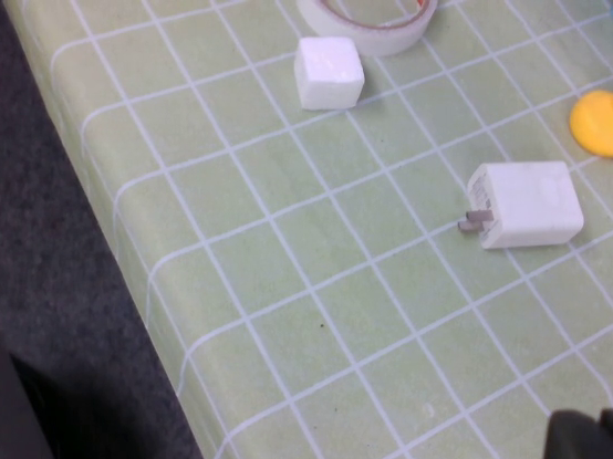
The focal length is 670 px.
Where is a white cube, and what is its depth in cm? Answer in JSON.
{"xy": [330, 74], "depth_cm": 38.0}
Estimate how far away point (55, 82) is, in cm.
38.5
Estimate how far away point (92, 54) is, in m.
0.38
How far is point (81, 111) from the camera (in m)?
0.37
